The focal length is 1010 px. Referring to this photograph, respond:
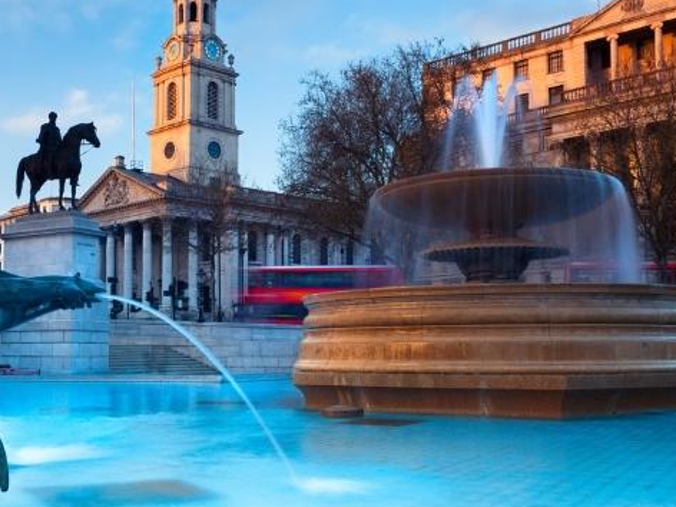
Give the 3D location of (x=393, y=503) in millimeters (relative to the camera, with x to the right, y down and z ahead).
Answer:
(309, 1428, 5937)

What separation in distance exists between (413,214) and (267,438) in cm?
770

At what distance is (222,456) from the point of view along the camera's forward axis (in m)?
8.23

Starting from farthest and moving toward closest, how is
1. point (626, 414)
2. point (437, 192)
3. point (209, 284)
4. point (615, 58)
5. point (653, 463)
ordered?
point (209, 284)
point (615, 58)
point (437, 192)
point (626, 414)
point (653, 463)

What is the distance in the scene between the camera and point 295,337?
97.0 feet

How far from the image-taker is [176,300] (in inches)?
2511

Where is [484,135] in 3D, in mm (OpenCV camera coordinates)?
(3301, -2677, 23171)

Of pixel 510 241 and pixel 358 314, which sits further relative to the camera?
pixel 510 241

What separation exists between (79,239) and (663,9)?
133 ft

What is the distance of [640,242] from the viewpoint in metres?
38.3

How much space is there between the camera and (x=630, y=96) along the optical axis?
42414mm

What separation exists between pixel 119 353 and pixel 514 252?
52.9 ft

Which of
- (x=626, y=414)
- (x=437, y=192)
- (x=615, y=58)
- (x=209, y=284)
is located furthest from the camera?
(x=209, y=284)

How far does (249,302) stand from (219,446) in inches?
1513

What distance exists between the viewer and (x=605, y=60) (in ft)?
189

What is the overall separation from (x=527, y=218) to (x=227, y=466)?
9189 mm

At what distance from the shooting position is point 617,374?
448 inches

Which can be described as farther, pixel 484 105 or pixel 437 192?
pixel 484 105

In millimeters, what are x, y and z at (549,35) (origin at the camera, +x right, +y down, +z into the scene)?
(12148, -12622, 59203)

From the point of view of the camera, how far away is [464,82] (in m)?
40.4

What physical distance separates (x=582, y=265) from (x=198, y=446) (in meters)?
25.1

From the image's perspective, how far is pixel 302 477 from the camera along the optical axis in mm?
6946

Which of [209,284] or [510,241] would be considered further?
[209,284]
